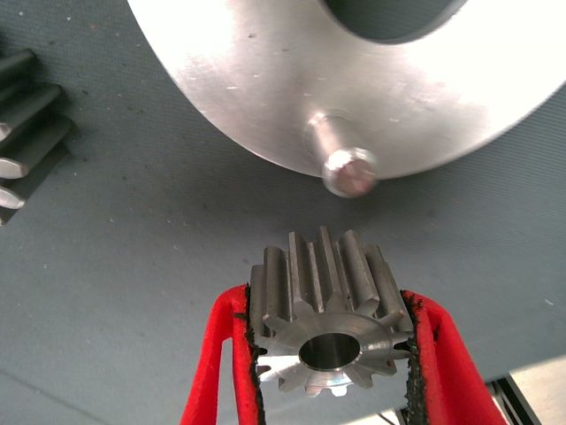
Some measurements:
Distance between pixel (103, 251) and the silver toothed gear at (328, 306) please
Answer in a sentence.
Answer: The distance from pixel (103, 251) to the silver toothed gear at (328, 306) is 10.1 cm.
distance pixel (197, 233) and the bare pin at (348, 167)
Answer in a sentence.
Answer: In the real scene, pixel (197, 233) and the bare pin at (348, 167) are separated by 7.3 cm, point to point.
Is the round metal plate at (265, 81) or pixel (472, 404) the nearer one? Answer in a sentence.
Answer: In the depth comparison of the round metal plate at (265, 81) and pixel (472, 404), the closer one is pixel (472, 404).
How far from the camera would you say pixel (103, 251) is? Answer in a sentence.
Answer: From the lens, pixel (103, 251) is about 13.5 cm away.
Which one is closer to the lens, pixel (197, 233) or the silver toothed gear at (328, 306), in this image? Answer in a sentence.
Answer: Between pixel (197, 233) and the silver toothed gear at (328, 306), the lens is nearest to the silver toothed gear at (328, 306).
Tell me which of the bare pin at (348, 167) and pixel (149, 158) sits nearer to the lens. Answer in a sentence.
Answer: Of the bare pin at (348, 167) and pixel (149, 158), the camera is closer to the bare pin at (348, 167).
